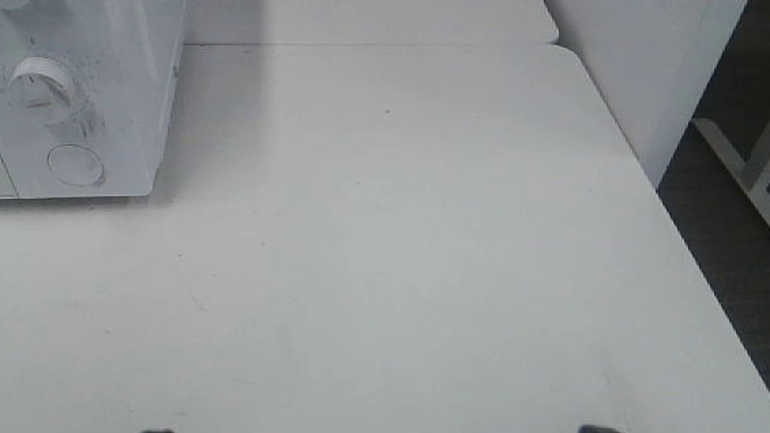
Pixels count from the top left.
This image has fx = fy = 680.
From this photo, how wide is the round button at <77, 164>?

36 mm.

